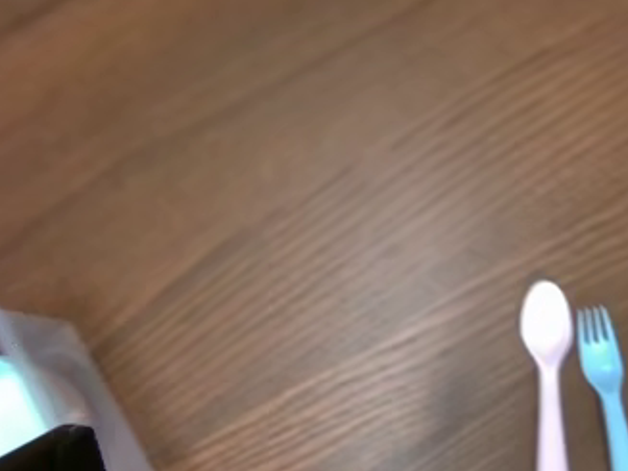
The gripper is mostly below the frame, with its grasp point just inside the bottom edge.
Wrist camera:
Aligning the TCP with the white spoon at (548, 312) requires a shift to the right.
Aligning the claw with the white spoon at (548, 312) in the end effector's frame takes 4.1 in to the right and 5.8 in down.
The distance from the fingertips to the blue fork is 13.6 in.
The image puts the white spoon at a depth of 16.3 in.
